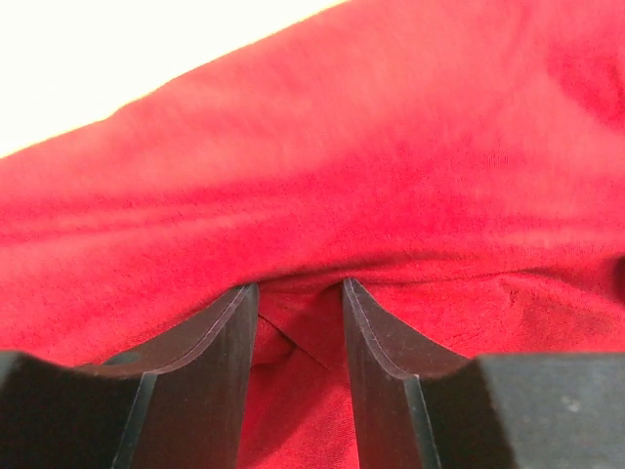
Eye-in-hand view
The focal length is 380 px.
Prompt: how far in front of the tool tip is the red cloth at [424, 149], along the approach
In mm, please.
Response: 57 millimetres

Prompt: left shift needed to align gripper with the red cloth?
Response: no

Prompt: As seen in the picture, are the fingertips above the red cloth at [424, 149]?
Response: no

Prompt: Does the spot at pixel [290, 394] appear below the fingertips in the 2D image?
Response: yes

